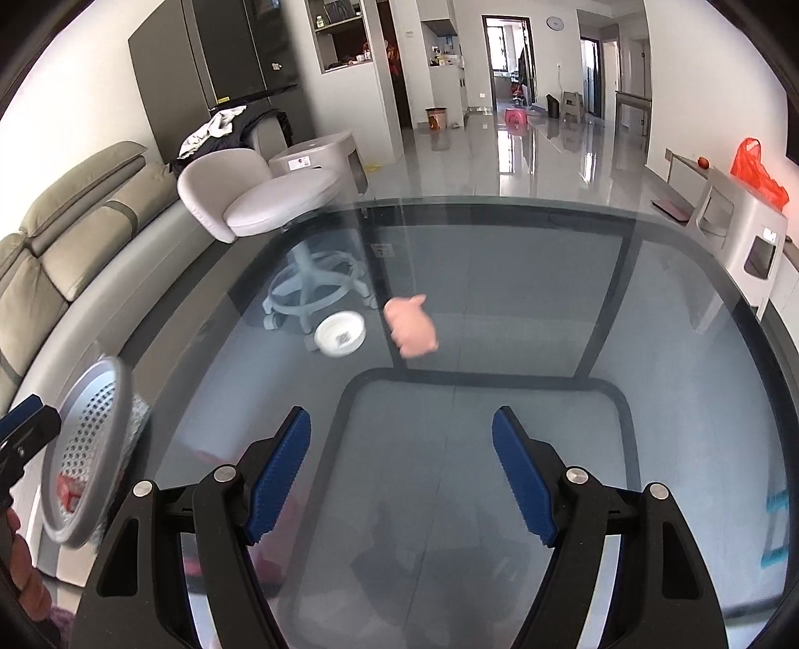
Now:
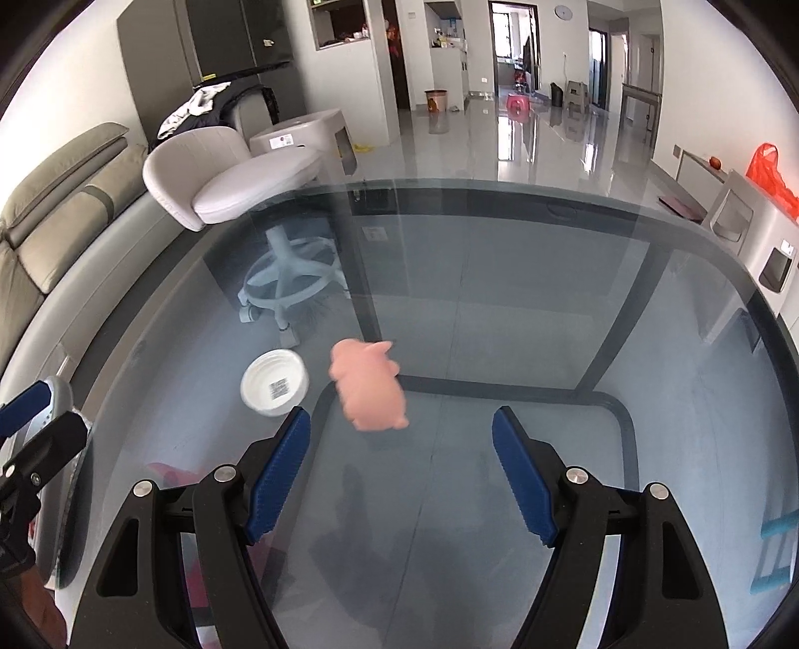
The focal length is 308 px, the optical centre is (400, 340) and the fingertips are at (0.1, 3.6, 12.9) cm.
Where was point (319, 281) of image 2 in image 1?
[340, 289]
